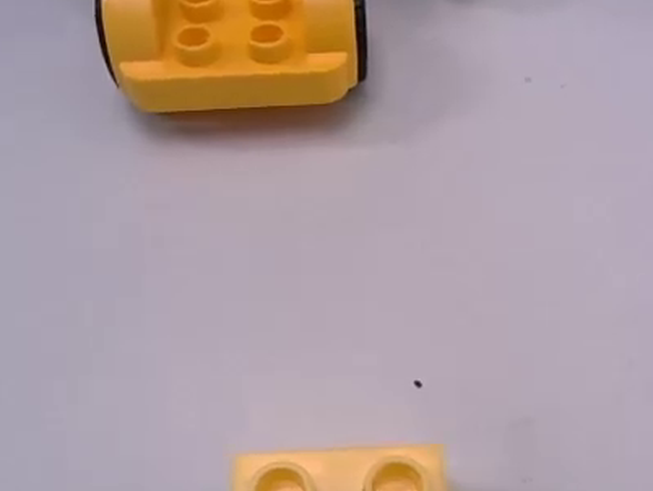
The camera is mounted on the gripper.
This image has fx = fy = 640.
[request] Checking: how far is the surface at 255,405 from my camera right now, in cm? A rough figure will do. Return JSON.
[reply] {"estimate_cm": 12}
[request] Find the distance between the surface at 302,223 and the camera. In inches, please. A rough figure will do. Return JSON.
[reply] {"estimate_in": 6}
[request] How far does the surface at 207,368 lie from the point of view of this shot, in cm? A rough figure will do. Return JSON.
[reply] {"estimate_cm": 13}
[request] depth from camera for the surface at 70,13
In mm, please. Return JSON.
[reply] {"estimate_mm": 199}
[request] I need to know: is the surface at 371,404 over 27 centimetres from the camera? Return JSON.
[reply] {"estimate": false}
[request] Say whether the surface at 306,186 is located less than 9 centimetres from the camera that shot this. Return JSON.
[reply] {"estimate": false}
